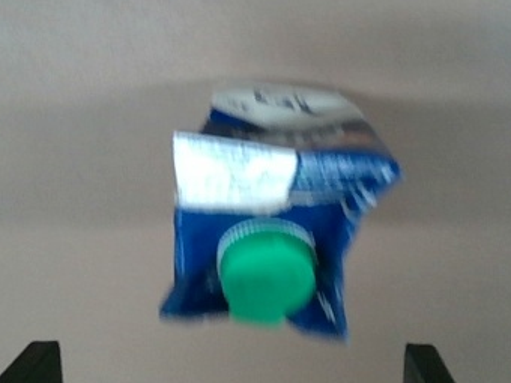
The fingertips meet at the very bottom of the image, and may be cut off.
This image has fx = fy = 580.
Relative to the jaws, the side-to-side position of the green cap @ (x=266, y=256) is 1.0 cm to the right.
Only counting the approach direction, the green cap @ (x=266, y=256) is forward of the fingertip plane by 1.8 cm.
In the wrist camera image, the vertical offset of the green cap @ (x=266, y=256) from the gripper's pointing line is 3.2 cm up.
